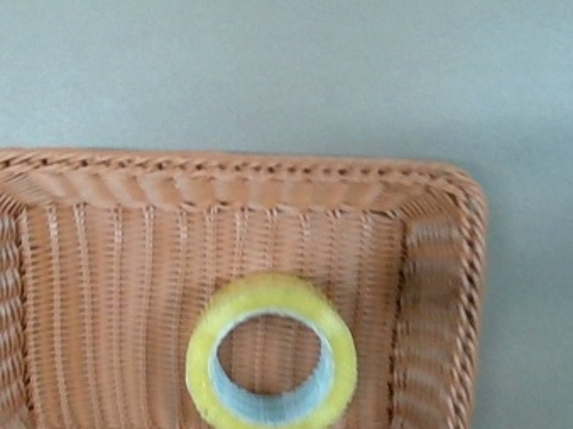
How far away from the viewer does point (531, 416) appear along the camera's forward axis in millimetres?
504

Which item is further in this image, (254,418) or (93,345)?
(93,345)

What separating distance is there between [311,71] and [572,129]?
0.19 meters

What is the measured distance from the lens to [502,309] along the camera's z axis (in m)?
0.49

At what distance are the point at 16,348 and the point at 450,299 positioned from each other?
1.001 ft

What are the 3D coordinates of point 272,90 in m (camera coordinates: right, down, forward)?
(-0.010, -0.084, 0.459)

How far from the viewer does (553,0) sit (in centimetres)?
47.2

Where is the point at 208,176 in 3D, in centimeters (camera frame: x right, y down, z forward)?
(-4.9, -2.3, 40.6)

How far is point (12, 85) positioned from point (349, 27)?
0.763ft

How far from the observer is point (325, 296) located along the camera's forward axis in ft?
1.55

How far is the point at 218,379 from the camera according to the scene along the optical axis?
0.44 metres

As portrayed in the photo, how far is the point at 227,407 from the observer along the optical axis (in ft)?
1.40

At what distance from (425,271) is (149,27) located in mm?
249

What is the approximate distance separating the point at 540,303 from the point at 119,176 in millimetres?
315

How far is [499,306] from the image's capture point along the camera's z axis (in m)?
0.49

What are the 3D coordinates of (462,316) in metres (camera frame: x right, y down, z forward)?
(0.110, 0.065, 0.423)

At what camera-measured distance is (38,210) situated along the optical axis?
1.468ft

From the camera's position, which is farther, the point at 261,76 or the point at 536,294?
the point at 536,294

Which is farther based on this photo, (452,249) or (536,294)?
(536,294)

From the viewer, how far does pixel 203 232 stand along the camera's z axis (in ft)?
1.51

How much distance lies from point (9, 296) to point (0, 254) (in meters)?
0.03

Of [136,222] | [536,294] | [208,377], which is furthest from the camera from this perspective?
[536,294]

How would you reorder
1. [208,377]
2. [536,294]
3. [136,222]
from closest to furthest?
[208,377] → [136,222] → [536,294]
